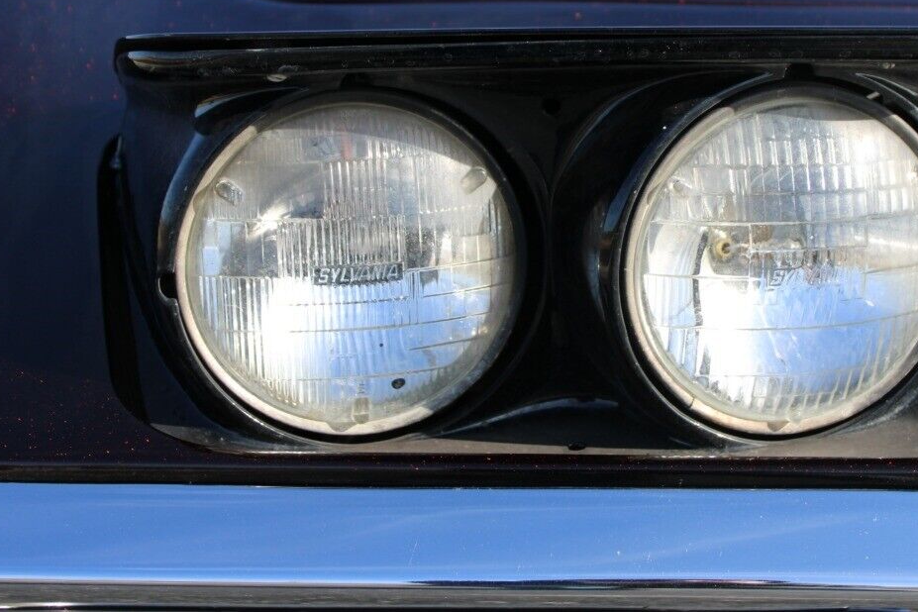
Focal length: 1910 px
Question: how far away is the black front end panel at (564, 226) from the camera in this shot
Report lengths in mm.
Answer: Approximately 783mm

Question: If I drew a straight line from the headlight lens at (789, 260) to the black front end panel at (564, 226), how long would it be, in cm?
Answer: Approximately 9.3cm

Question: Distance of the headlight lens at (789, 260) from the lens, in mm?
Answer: Approximately 768mm

